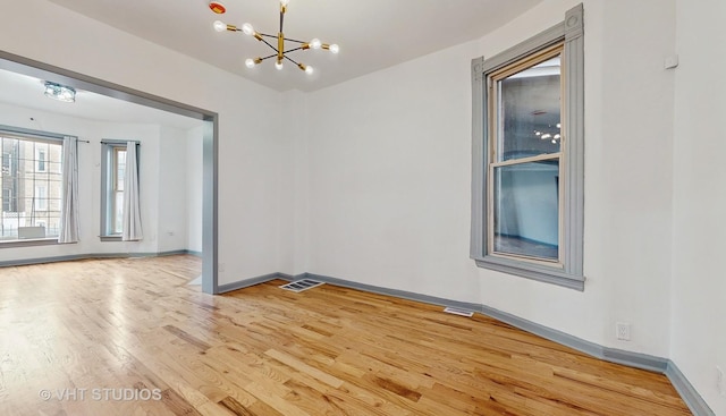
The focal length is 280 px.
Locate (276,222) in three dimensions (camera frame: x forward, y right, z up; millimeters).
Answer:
(4469, -1379, -234)

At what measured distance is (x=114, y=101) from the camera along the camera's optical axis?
5.02m

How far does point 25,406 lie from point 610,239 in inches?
154

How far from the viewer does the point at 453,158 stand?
3189 millimetres

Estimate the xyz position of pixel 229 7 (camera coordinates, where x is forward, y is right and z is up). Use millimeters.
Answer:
(2533, -1200, 1808)

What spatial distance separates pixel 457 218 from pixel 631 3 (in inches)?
83.8

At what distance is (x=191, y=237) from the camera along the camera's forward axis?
6910mm

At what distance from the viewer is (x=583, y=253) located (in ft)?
7.32

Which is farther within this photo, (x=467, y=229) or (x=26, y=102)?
(x=26, y=102)

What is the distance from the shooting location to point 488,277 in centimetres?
298

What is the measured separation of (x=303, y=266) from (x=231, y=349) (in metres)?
2.22

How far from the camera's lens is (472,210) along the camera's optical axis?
305cm

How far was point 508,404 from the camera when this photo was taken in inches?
64.9

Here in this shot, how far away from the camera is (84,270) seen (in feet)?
16.6

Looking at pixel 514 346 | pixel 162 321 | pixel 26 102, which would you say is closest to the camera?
pixel 514 346

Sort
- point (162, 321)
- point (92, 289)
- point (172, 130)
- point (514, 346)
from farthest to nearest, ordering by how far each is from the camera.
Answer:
point (172, 130) → point (92, 289) → point (162, 321) → point (514, 346)

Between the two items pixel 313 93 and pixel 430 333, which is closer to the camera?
pixel 430 333

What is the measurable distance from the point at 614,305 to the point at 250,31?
337 centimetres

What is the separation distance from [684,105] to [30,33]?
4934 mm

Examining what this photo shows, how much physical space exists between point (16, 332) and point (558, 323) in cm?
481

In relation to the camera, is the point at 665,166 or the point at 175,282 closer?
the point at 665,166

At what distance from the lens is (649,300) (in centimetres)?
198

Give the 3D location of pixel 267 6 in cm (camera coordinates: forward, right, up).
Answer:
(251, -86, 180)
